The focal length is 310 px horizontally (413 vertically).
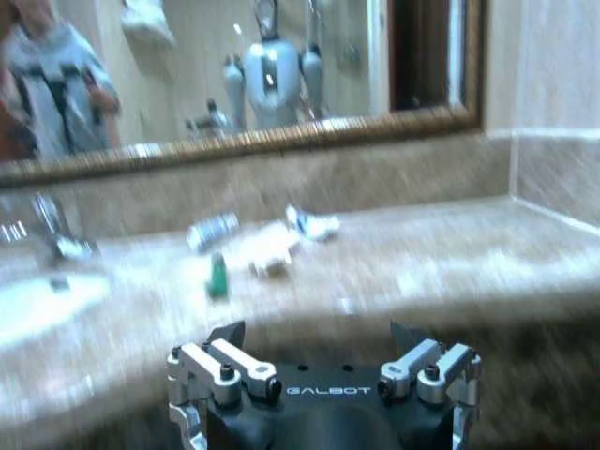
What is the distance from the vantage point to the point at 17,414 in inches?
12.87

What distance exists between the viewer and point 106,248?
0.781 m

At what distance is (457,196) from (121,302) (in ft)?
2.489

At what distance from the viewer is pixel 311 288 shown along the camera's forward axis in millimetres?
478

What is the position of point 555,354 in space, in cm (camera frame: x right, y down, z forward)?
(35.9, 13.2, 42.7)

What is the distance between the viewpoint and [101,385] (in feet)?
1.149

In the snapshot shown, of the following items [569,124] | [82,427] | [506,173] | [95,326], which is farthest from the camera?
[506,173]

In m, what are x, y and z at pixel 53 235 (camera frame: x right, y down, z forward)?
(-0.581, 0.009, 0.707)

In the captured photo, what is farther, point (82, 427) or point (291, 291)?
point (291, 291)

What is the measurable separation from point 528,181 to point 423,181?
0.233m

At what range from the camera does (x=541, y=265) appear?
1.497 feet

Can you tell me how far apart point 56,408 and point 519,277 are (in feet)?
1.978

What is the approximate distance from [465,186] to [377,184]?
8.74 inches

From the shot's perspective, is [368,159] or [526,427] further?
[368,159]

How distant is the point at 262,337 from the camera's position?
0.423 meters

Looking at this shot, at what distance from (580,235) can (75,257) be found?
42.12 inches

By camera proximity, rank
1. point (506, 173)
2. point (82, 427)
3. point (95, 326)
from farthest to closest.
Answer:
point (506, 173) > point (95, 326) > point (82, 427)

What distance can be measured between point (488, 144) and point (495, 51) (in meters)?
0.165

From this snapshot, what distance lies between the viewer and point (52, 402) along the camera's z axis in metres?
0.337

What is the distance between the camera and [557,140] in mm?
615

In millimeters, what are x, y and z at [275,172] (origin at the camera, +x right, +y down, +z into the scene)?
(-68, -109, 770)

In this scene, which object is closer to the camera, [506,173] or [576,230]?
[576,230]

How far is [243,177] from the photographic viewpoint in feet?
2.542
